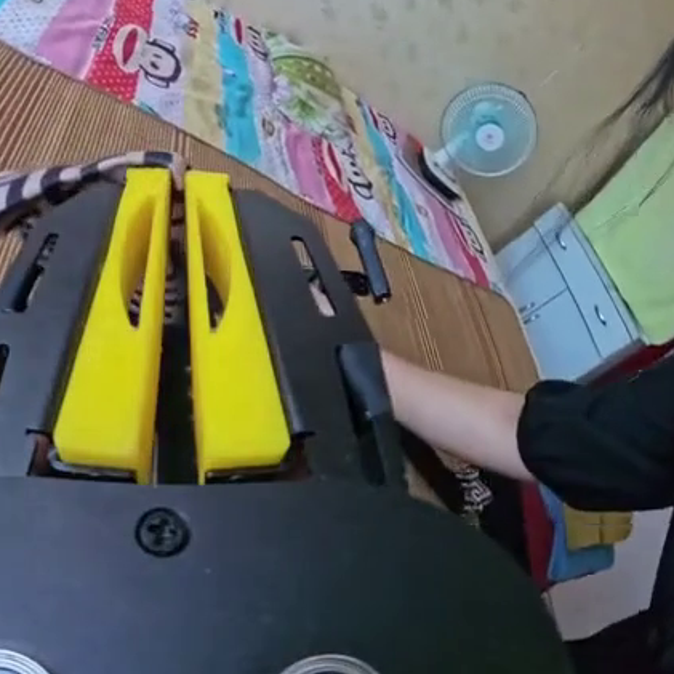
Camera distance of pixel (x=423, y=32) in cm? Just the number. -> 141
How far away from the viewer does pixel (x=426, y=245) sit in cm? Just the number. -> 134
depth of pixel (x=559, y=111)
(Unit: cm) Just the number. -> 189
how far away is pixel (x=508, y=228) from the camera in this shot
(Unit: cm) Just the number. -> 250
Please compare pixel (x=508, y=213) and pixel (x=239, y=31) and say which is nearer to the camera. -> pixel (x=239, y=31)
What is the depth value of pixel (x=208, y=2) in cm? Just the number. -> 112
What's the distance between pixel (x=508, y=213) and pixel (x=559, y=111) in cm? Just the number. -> 63
